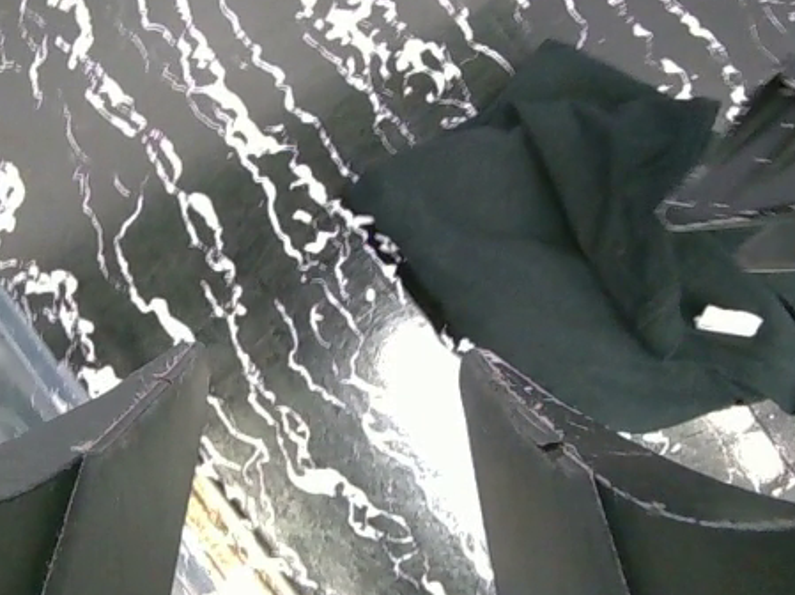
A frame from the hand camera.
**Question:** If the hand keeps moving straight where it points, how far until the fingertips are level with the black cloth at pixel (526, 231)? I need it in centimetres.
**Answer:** 21.2 centimetres

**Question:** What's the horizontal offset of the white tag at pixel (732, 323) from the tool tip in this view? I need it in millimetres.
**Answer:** right: 232 millimetres

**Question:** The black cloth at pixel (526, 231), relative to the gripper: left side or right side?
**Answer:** right

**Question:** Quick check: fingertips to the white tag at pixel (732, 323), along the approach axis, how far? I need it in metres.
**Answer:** 0.162 metres

